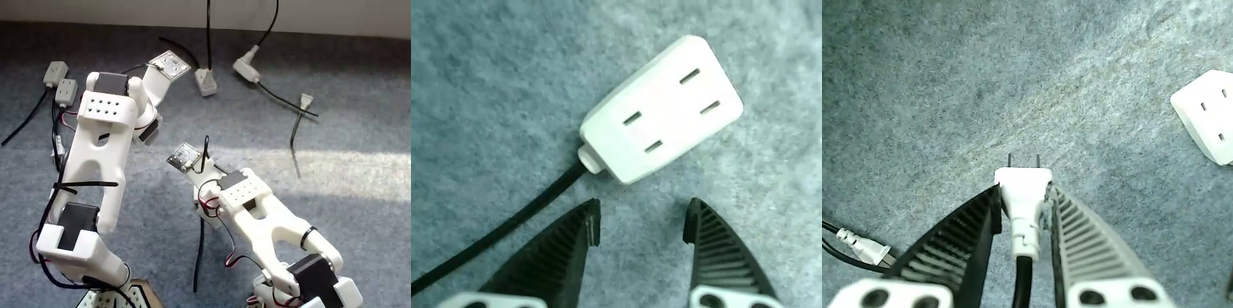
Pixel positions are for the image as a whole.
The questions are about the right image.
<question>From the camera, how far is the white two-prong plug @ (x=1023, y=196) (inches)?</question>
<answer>Roughly 5.0in.</answer>
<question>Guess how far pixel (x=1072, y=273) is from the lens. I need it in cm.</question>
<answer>8.3cm, roughly.</answer>
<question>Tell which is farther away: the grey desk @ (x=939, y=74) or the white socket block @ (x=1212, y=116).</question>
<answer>The grey desk, I'd say.</answer>
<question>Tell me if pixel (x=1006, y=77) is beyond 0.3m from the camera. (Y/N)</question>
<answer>N</answer>
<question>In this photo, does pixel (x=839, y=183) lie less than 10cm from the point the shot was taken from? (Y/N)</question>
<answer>N</answer>
